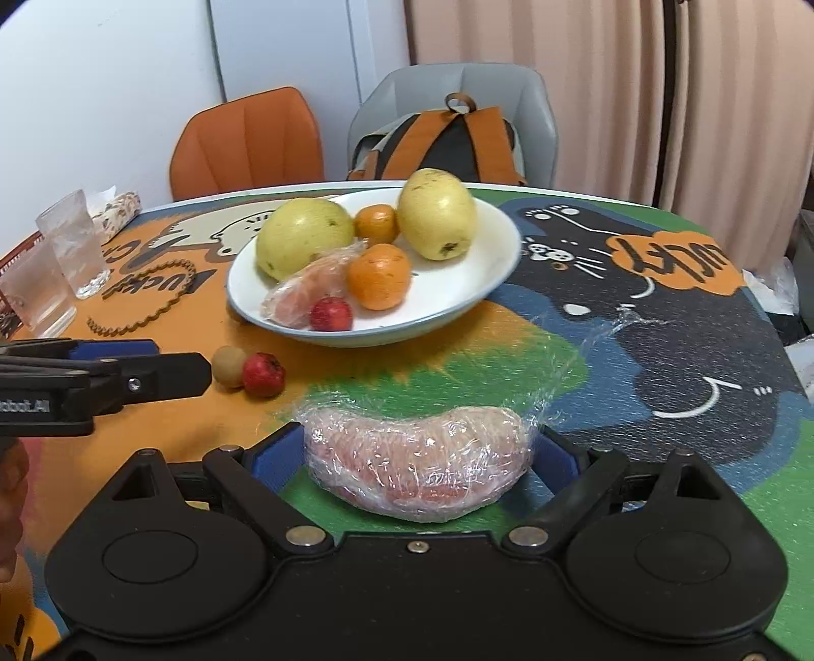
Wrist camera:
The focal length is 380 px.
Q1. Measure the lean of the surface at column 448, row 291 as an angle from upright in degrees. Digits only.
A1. 82

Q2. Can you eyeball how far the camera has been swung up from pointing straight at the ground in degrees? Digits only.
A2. 50

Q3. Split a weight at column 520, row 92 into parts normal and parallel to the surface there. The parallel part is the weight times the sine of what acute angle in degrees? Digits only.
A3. 55

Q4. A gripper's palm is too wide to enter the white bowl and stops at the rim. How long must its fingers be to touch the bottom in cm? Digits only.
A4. 3

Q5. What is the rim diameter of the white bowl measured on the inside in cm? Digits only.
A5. 19

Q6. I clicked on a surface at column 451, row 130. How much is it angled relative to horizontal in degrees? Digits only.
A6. 34

